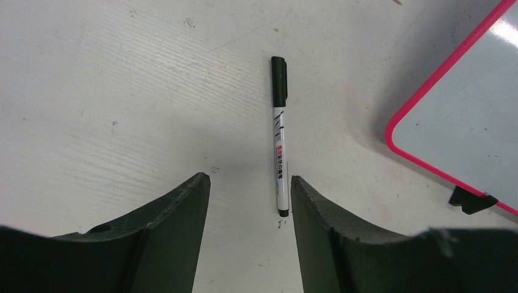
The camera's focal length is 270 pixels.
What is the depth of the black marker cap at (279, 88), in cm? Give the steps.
Real span ≈ 4.1 cm
Edge pixels: (278, 56), (280, 106)
Apparent span = √((280 − 278)² + (106 − 56)²) = 50 px
Depth = focal length × real span ÷ apparent span = 270 × 4.1 ÷ 50 = 22.1 cm
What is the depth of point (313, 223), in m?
0.09
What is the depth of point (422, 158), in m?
0.25
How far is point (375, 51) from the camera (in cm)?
24.9
